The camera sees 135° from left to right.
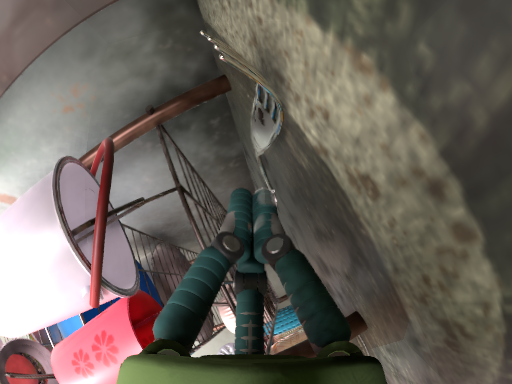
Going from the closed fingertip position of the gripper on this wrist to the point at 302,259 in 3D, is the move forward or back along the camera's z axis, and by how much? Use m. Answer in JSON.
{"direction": "back", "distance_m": 0.048}

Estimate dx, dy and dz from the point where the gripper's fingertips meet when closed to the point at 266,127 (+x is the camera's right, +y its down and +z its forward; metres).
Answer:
(0.007, -0.044, -0.023)

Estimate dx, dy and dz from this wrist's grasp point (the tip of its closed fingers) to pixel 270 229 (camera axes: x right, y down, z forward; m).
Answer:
(0.009, 0.006, -0.028)

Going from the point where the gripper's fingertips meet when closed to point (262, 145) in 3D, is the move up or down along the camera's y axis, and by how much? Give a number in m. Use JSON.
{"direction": "up", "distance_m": 0.037}

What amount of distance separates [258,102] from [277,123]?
0.02 metres

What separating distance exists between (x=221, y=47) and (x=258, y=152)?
7.3 cm

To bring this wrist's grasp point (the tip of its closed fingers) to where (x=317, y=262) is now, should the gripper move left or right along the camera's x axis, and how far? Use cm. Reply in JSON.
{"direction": "right", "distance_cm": 5.4}

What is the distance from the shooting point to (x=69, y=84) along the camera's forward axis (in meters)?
0.11

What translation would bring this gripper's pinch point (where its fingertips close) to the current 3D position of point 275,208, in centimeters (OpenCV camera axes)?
(1.3, -0.3, -1.0)

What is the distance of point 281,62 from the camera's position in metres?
0.06

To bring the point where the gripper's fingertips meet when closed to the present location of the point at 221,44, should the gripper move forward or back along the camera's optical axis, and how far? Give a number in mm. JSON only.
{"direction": "back", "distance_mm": 70}

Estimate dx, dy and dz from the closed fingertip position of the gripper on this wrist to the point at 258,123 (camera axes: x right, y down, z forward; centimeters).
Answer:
(0.4, -4.8, -1.8)

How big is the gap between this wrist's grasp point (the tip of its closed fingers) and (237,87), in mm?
88

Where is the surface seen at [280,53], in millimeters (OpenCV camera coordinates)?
(8, -45, 61)

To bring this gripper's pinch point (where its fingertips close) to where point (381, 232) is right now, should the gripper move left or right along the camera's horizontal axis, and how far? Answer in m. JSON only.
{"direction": "right", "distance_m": 0.039}

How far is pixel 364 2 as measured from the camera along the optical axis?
0.02 m

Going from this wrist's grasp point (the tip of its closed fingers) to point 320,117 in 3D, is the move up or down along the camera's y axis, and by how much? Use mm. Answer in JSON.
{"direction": "up", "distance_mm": 34}

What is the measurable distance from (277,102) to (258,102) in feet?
0.09

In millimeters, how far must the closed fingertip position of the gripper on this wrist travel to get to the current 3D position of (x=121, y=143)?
123

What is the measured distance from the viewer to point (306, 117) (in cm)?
7.0
